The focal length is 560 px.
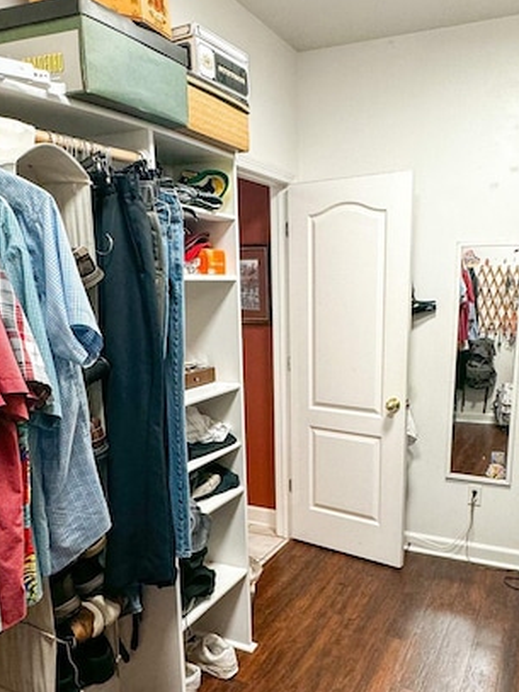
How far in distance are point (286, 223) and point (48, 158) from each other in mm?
1901

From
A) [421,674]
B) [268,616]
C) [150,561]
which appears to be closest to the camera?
[150,561]

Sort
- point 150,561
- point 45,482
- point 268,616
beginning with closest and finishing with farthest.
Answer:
1. point 45,482
2. point 150,561
3. point 268,616

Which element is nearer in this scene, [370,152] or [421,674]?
[421,674]

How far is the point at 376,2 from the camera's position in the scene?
2674mm

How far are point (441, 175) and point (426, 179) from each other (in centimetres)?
8

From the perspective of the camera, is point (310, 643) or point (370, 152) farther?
point (370, 152)

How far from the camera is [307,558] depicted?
10.1 ft

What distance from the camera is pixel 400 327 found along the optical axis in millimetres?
2817

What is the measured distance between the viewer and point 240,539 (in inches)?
88.1

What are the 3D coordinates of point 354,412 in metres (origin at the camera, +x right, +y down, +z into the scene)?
(0.54, 0.39, 2.99)

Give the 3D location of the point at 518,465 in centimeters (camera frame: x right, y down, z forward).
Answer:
(140, 66, 284)

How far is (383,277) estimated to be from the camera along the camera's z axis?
2854 mm

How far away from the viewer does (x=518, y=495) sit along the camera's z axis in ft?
9.31

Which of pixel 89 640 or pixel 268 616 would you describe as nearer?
pixel 89 640

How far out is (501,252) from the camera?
2.83 m

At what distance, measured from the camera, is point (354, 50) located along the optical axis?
312cm

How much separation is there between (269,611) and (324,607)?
26cm

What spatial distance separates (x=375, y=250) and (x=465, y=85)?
2.98 ft

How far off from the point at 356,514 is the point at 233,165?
6.38 feet

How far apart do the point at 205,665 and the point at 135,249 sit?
1.64 m

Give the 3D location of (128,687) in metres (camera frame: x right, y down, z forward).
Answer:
(-0.47, 1.27, 1.97)

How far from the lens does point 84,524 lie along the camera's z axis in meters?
1.27
